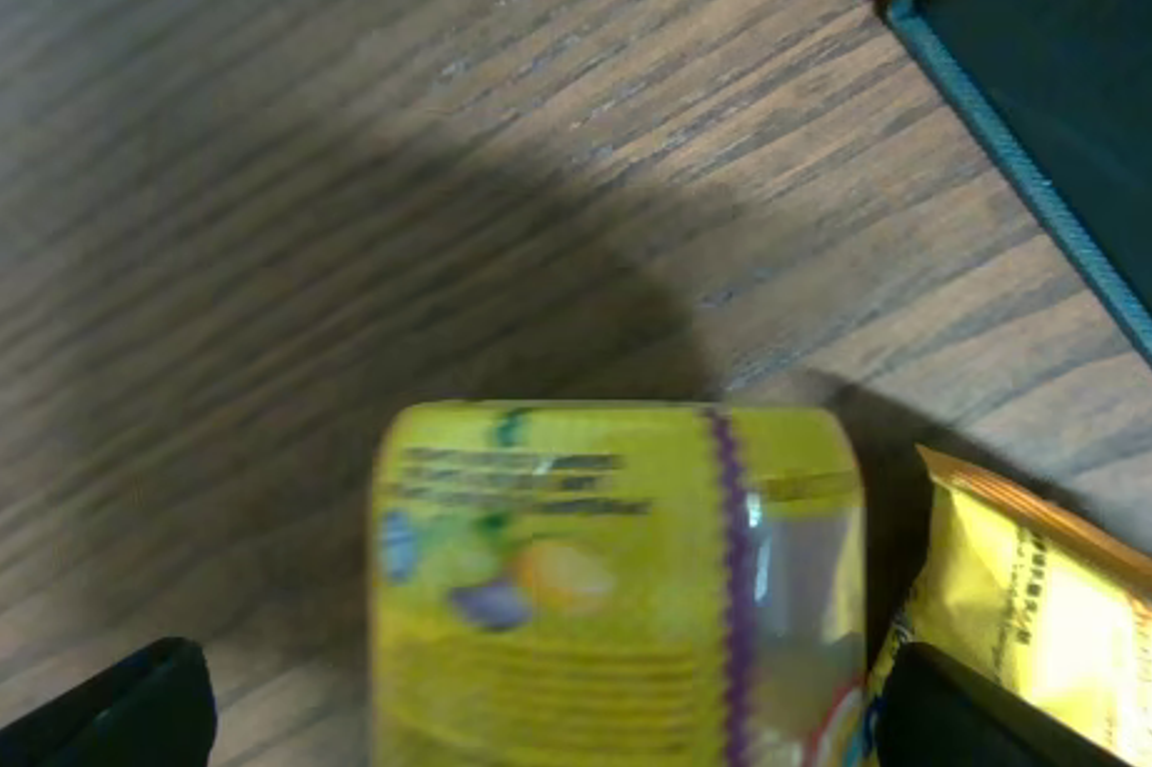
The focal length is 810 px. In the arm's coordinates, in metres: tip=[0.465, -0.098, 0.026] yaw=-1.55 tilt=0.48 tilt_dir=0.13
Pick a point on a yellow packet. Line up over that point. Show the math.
Yellow packet: pixel (1095, 630)
Where the gripper would land: (530, 685)
Gap right in the picture ≈ 0.064 m
Gap up in the picture ≈ 0.008 m
Picture right, in the arm's axes = (cos(yaw), sin(yaw)) = (cos(-1.55), sin(-1.55)) = (0.021, -1.000)
Picture up, in the arm's axes = (-sin(yaw), cos(yaw)) = (1.000, 0.021)
Move = gap right · picture right + gap up · picture up = 0.064 · (0.021, -1.000) + 0.008 · (1.000, 0.021) = (0.009, -0.064) m
New position = tip + move = (0.465, -0.098) + (0.009, -0.064) = (0.474, -0.162) m
Length of the move = √(0.009² + (-0.064)²) = 0.065 m
Lined up already (within 0.02 m)? 0.065 ≥ 0.02, so no
